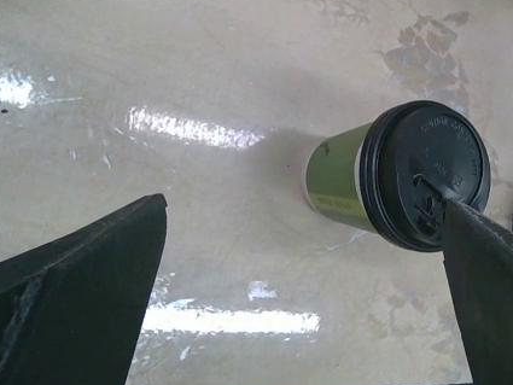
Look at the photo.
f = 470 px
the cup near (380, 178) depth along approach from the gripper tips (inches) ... 2.7
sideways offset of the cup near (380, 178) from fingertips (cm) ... right 3.7
